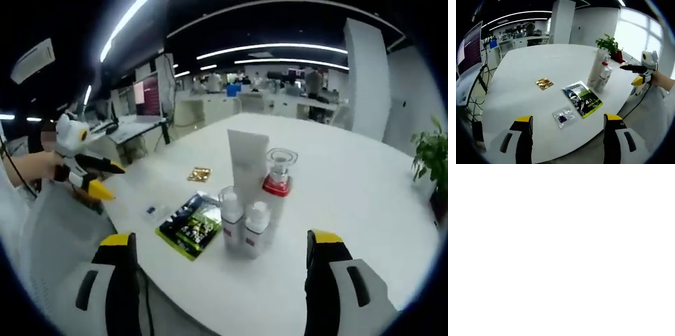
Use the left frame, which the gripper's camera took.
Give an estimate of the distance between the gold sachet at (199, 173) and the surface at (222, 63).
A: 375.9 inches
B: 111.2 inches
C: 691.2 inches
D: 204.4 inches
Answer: D: 204.4 inches
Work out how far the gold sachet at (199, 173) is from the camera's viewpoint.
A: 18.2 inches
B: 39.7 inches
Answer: A: 18.2 inches
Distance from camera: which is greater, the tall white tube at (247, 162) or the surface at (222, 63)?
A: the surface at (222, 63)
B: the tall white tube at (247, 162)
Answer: A: the surface at (222, 63)
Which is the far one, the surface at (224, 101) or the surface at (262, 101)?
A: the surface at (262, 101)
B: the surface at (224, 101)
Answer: B: the surface at (224, 101)
